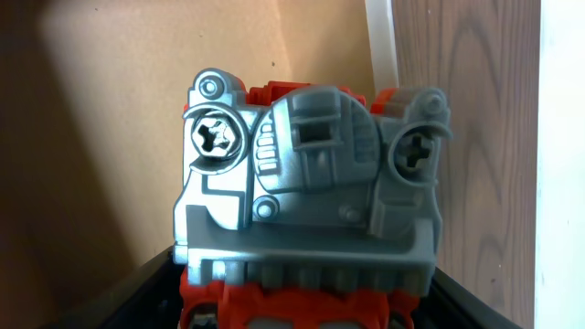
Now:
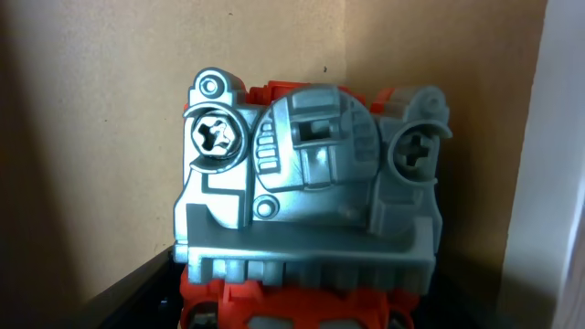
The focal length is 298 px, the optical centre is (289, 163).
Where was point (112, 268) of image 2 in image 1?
[146, 228]
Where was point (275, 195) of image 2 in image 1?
moved
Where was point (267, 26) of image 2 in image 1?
[229, 42]
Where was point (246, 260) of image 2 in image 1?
moved
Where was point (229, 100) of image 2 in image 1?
moved
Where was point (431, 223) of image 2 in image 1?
on the gripper
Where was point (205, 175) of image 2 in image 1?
moved
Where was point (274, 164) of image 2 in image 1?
moved
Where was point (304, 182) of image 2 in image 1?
moved
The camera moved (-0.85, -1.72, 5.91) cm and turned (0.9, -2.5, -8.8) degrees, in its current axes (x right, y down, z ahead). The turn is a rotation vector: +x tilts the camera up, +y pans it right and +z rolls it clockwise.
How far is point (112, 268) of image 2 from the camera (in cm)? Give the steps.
Same point in image 1: (146, 228)
Lens distortion: small
Without the rotation = (146, 228) rotated by (-0.9, 2.5, 8.8) degrees = (153, 210)
Disparity in y = 210 - 268 = -58 px
Pixels from centre = 210 - 163 = 47 px
Depth = (focal length × move down - pixels from centre × move ahead) / disparity = (298 × (-1.72) - 47 × 5.91) / (-58) = (-512.56 - 277.77) / (-58) = -790.33 / (-58) = 13.6 cm
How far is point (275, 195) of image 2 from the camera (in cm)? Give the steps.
Same point in image 1: it moved, so can't triangulate
Estimated depth ≈ 6.8 cm
